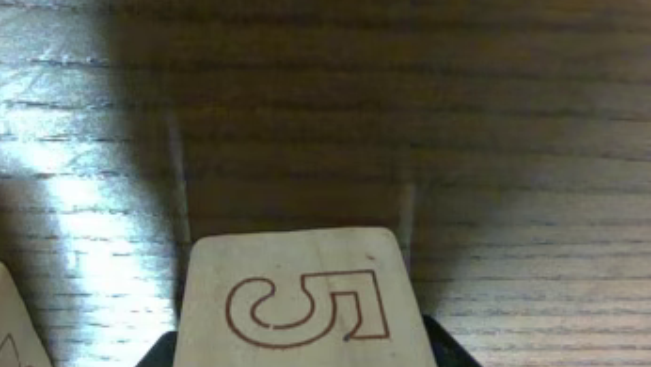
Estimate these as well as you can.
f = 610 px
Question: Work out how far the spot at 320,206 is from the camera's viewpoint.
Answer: 8.9cm

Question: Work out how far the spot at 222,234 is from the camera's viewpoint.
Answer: 9.0cm

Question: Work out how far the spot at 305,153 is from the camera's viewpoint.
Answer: 8.4cm

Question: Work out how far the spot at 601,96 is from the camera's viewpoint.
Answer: 8.4cm

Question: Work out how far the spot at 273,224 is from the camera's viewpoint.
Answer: 8.9cm

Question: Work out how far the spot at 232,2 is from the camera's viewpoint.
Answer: 7.2cm

